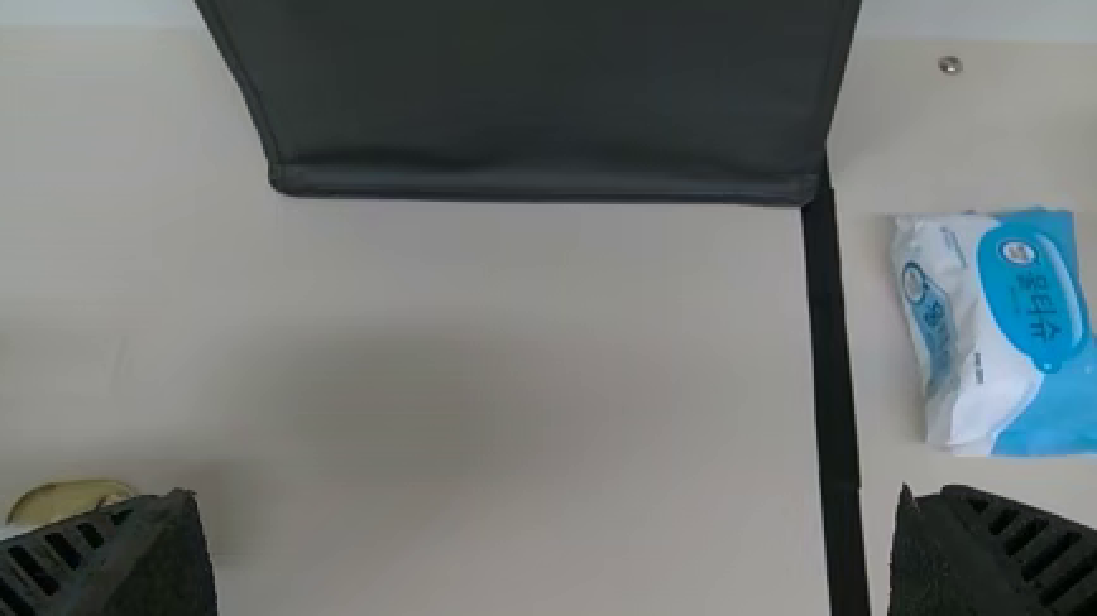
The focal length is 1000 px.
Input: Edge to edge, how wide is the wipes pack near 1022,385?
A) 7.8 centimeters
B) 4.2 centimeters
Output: A)
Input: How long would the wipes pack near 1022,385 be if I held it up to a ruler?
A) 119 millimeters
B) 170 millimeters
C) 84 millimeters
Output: A)
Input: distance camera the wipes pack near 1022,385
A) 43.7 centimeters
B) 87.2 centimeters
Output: A)
